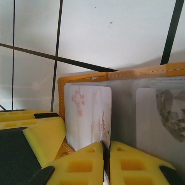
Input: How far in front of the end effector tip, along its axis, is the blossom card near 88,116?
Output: 2 cm
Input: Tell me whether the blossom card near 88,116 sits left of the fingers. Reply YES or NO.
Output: YES
